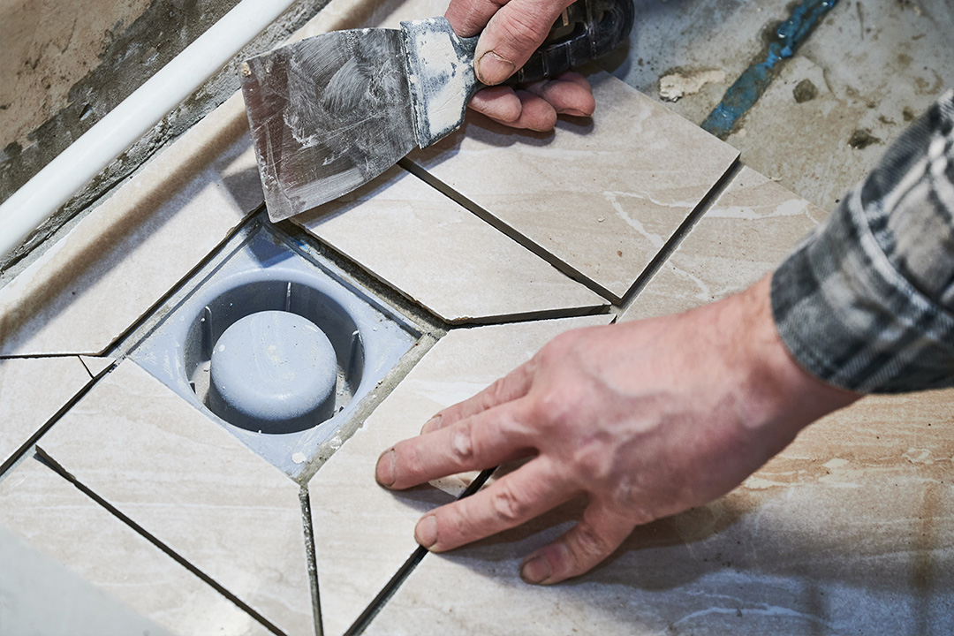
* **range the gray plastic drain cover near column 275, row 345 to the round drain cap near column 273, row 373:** 1.4 centimeters
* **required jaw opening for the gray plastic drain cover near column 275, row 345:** 10.2 centimeters
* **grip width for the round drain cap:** 5.9 centimeters
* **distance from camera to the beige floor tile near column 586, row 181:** 56.3 centimeters
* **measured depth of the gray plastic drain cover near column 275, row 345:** 52.9 centimeters
